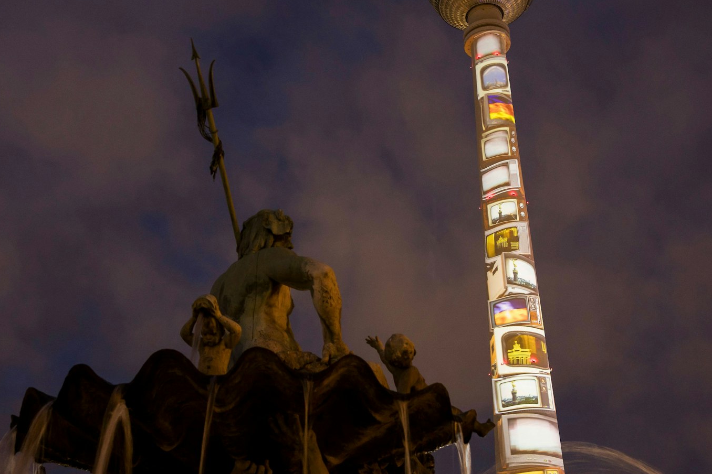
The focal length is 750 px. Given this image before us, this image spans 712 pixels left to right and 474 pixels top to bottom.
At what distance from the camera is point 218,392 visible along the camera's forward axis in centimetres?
570

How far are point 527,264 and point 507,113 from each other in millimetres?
8972

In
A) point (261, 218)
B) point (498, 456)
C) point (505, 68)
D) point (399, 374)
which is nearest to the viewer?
point (399, 374)

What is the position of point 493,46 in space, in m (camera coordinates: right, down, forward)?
(7.87, -10.91, 43.68)

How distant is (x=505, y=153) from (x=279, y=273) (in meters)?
33.8

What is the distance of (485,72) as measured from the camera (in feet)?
140

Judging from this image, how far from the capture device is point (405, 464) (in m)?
6.98

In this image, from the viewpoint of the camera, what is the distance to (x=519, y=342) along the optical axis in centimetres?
3504

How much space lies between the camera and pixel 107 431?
19.5ft

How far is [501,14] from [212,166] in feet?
134

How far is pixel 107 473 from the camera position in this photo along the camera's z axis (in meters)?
6.23

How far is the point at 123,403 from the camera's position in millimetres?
5875

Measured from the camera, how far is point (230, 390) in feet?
18.7

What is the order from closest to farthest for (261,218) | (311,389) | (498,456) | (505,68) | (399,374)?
(311,389)
(399,374)
(261,218)
(498,456)
(505,68)

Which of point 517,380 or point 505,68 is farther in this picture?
point 505,68

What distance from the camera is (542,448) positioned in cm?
3333

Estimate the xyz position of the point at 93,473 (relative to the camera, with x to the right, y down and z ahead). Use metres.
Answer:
(-2.24, 2.03, 6.27)

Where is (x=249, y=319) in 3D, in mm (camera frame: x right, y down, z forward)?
(-1045, 814, 7311)

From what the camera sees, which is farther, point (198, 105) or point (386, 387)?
point (198, 105)

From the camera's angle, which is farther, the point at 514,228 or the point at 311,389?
the point at 514,228

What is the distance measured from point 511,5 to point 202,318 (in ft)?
146

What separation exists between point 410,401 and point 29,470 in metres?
3.49

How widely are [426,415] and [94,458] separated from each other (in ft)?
10.3
